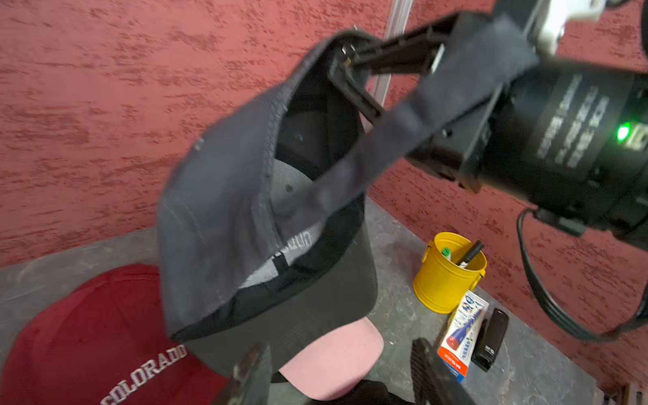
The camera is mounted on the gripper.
1. Any idea how far the grey cap at (216, 218) is from pixel (393, 114)? A rough figure will do.
164 mm
2. Any idea how far the table at (543, 378) is from the red cap at (93, 357)? A rough figure will do.
638 mm
3. Any idea how far the yellow bucket at (444, 281) is from the strap at (418, 116)? A rough figure will do.
454 mm
4. Any idea how far pixel (554, 343) is from pixel (564, 305)? A rough figure will do.
91 mm
5. Any idea how far pixel (150, 220) is from pixel (438, 148)? A rough figure will do.
602 mm
6. Any idea how far pixel (47, 283) is from pixel (426, 213)? A rough figure will do.
753 mm
7. For the yellow bucket at (444, 281) and the grey cap at (216, 218), whose distance to the camera is larger?
the yellow bucket
8. Tell me if the strap at (418, 116) is nearer to the camera than 200 mm.
yes
